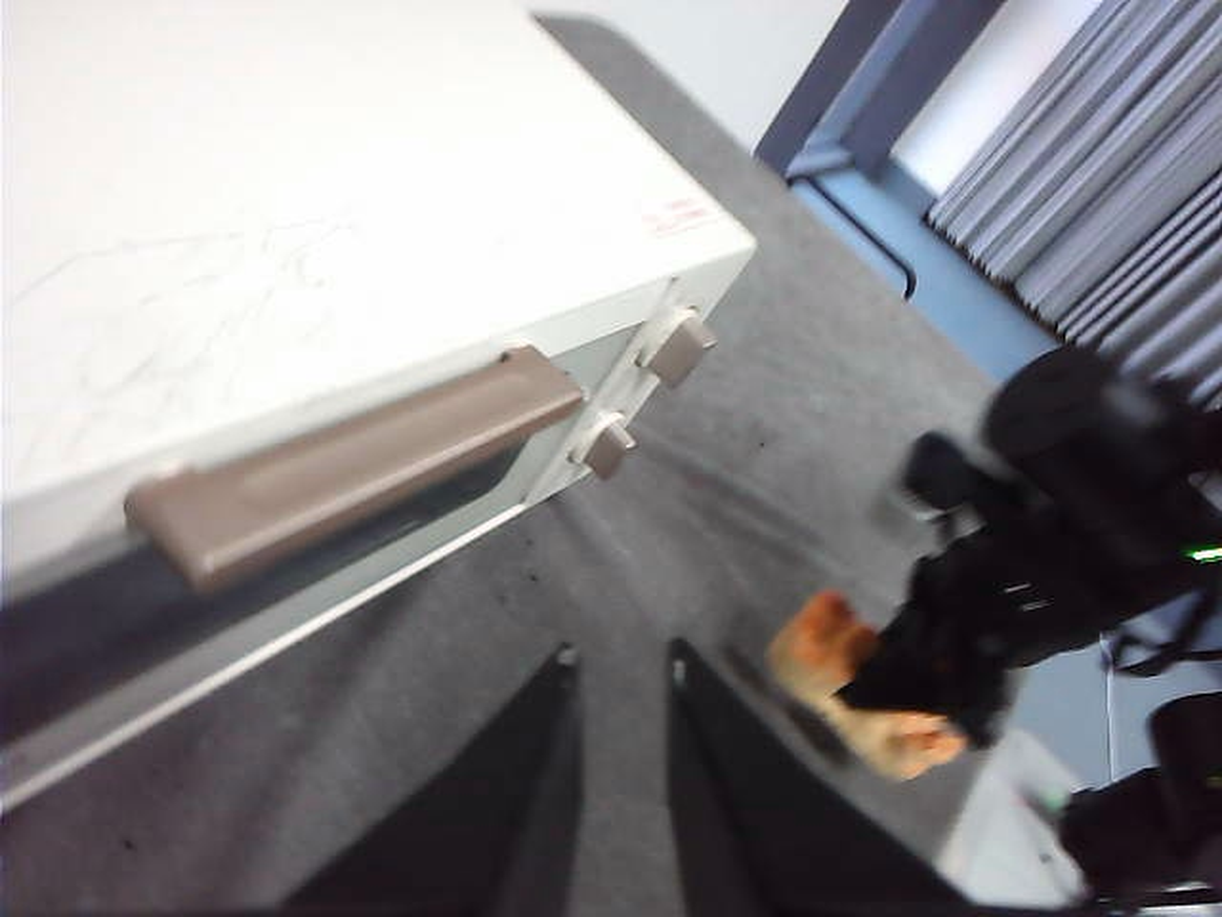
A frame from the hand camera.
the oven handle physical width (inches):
1
